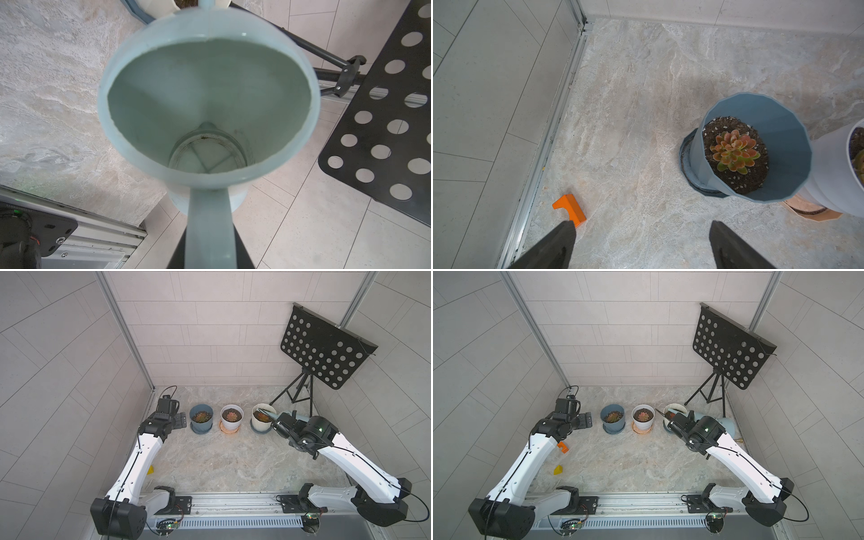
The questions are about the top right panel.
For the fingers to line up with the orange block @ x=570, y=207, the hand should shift 5.2 inches left.
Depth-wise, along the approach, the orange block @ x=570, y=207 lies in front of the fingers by 5.3 inches.
